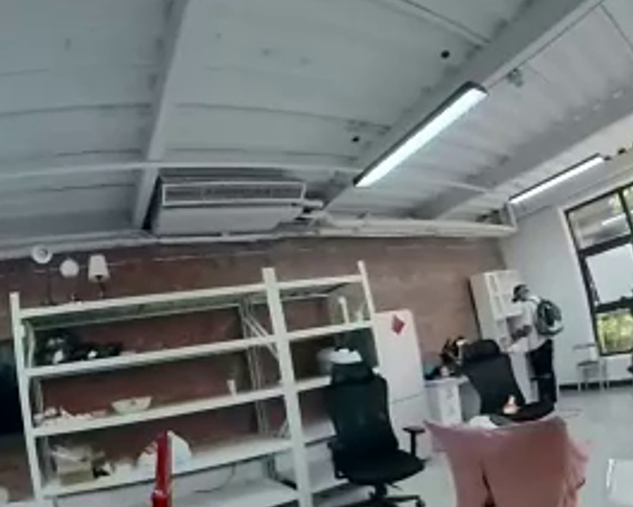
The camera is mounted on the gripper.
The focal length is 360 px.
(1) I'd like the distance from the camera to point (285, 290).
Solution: 3.10 meters
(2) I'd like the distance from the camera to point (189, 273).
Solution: 3.18 meters
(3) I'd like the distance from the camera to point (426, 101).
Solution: 2.80 meters
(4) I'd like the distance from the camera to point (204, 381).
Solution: 2.86 meters
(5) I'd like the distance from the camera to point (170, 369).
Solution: 2.74 meters
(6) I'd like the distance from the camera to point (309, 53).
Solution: 2.10 meters
